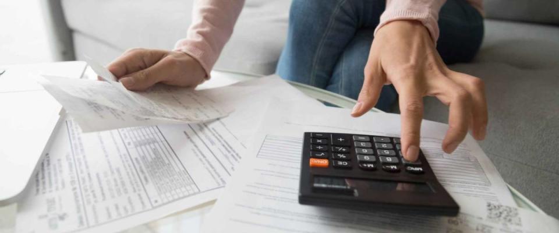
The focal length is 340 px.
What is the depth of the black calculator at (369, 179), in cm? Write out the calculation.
Edge pixels: (298, 195), (459, 206)
Actual size ≈ 13.7 cm
Size in the image = √((459 - 298)² + (206 - 195)²) = 161 px
Distance = focal length · actual size / size in the image = 340 · 13.7 / 161 = 28.9 cm
